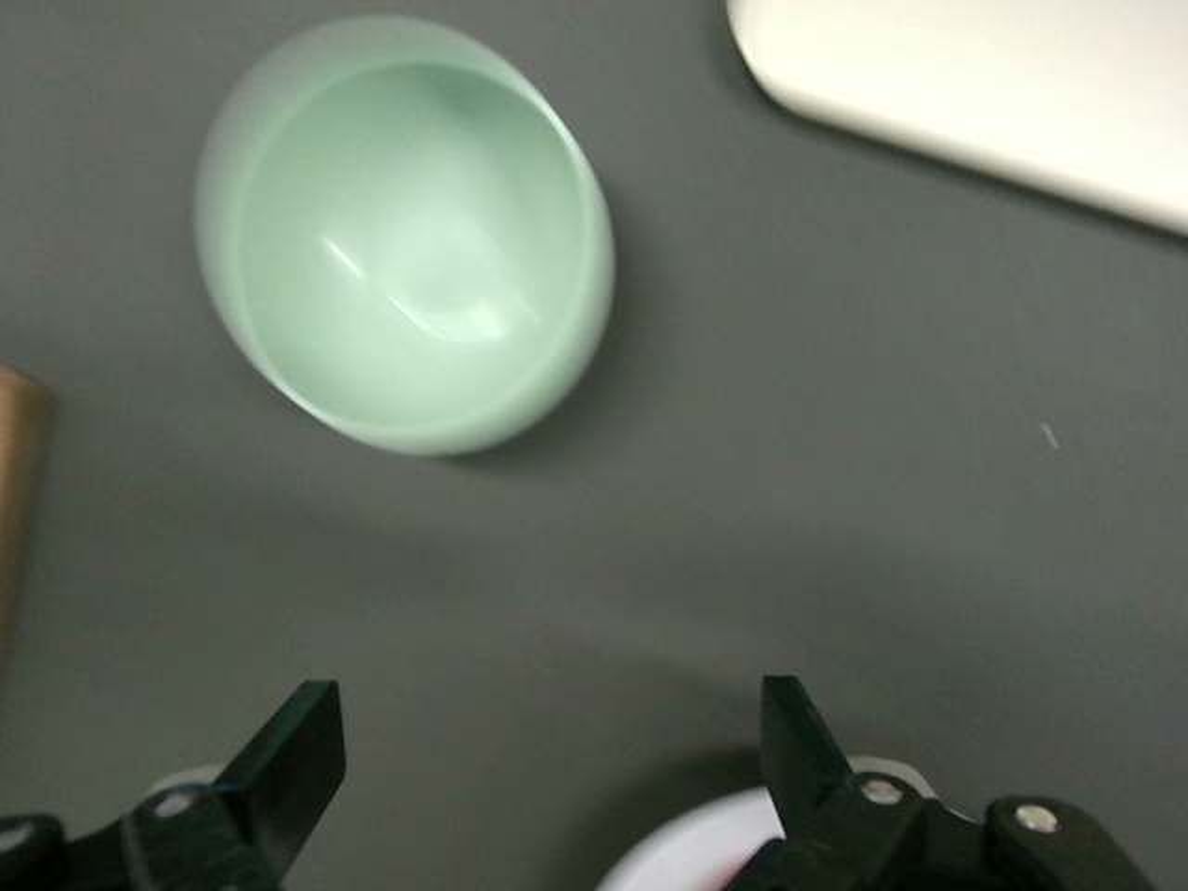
Grasp planning: width of the bowl at column 411, row 232? (in cm) Format: JSON
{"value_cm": 13.4}
